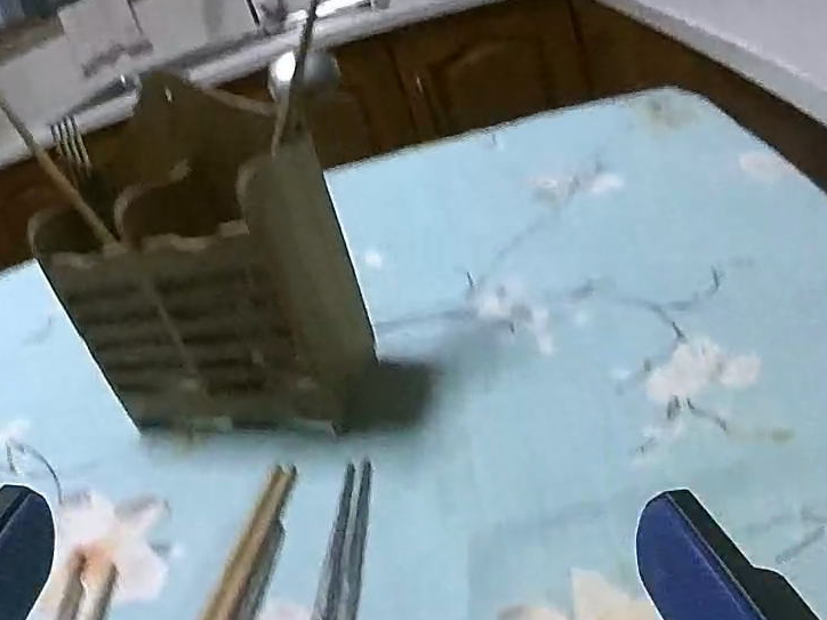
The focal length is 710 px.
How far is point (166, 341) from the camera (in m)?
0.35
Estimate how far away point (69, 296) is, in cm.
35.9
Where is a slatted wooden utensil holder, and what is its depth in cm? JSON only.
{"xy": [221, 300], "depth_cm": 32.3}
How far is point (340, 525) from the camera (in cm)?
28.8
